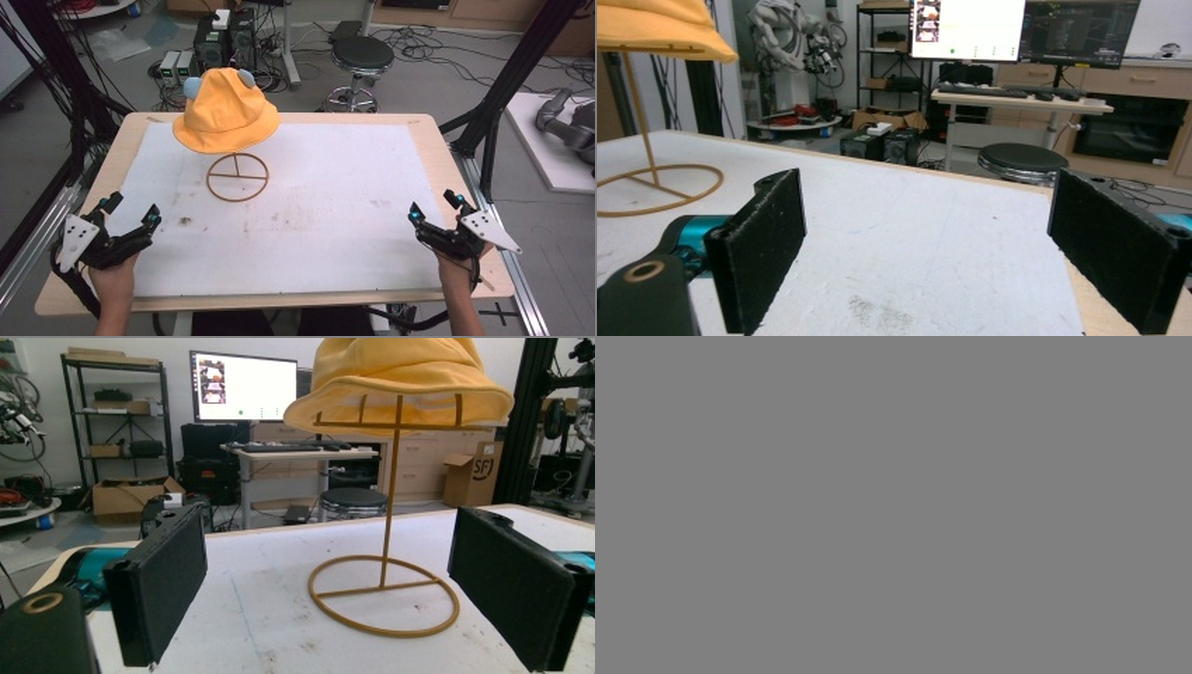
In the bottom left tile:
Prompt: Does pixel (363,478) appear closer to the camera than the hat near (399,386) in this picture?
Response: No

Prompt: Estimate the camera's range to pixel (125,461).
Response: About 293.6 cm.

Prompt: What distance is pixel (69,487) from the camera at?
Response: Maybe 273.5 cm.

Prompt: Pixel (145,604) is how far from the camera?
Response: 6.3 cm, roughly.

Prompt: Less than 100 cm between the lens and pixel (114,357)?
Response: No

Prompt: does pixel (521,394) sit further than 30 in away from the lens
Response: Yes

